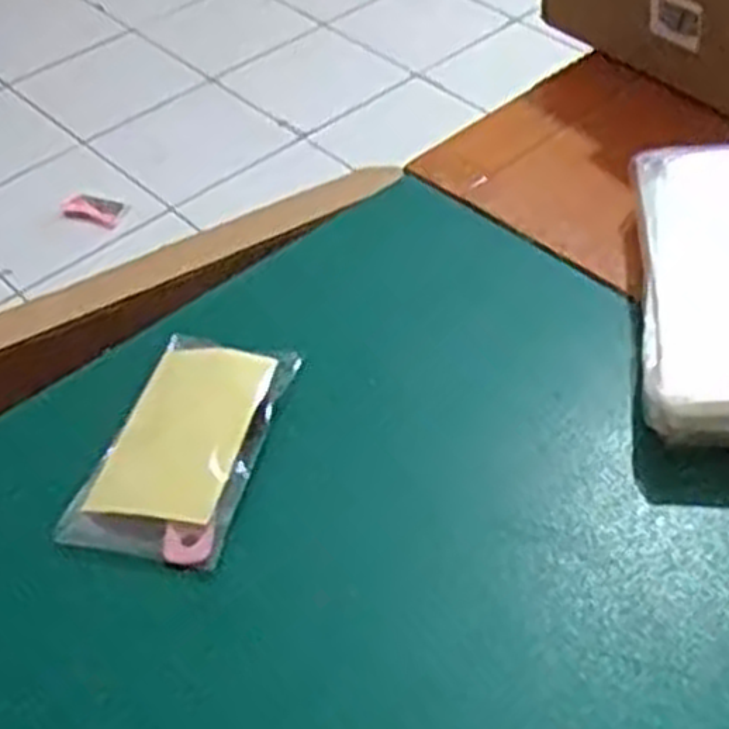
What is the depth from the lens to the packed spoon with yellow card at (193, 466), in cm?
47.8
